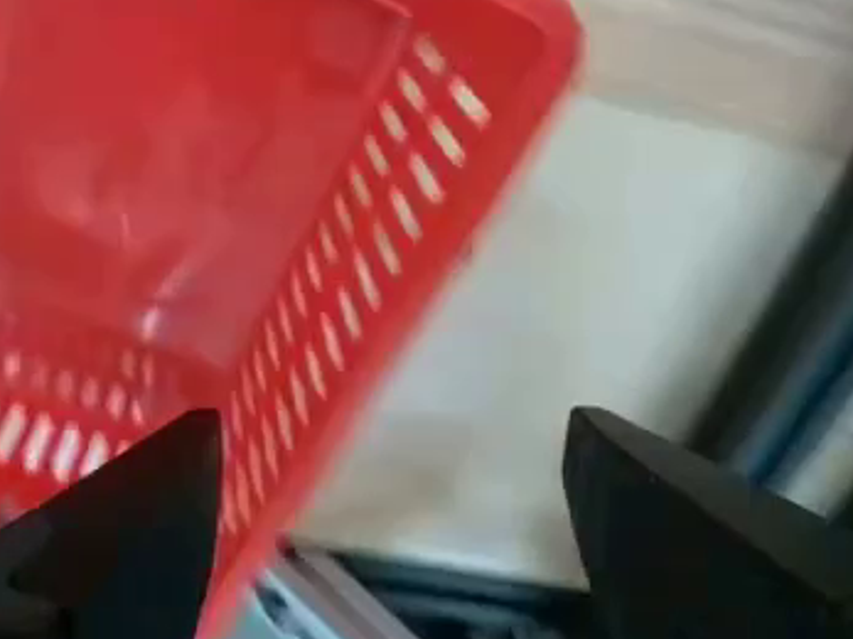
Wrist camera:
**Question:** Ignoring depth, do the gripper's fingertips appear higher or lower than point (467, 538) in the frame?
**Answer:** higher

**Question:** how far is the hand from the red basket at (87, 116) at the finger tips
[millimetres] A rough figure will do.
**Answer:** about 108 mm

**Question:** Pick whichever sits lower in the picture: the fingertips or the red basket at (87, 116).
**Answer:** the fingertips

